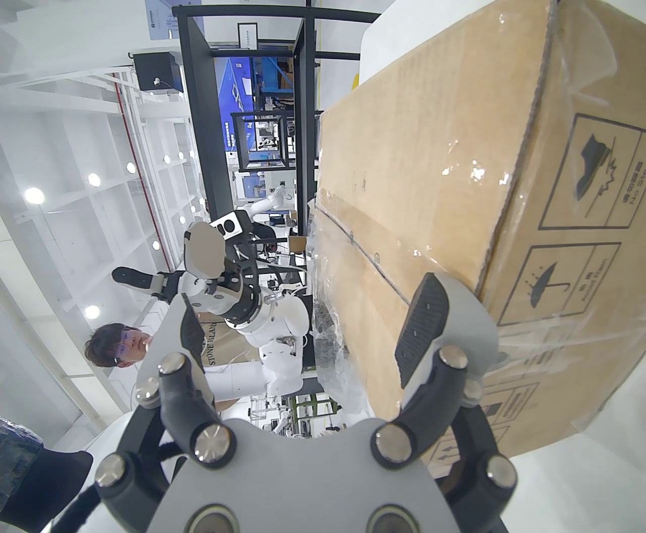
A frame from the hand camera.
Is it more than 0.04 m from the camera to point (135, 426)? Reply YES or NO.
YES

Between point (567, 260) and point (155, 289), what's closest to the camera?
point (567, 260)

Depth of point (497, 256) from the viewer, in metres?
0.087 m

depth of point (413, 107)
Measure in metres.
0.126 m

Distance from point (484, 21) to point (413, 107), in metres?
0.049 m

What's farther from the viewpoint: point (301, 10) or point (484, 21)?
point (301, 10)

